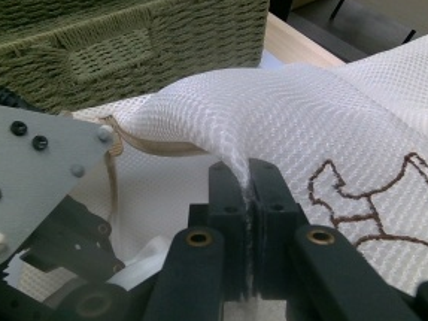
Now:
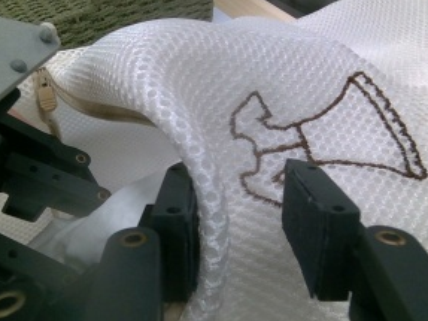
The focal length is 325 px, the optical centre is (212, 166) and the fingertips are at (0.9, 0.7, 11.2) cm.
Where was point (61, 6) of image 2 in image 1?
[127, 53]
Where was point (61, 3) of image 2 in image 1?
[128, 50]
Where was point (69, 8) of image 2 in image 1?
[133, 54]
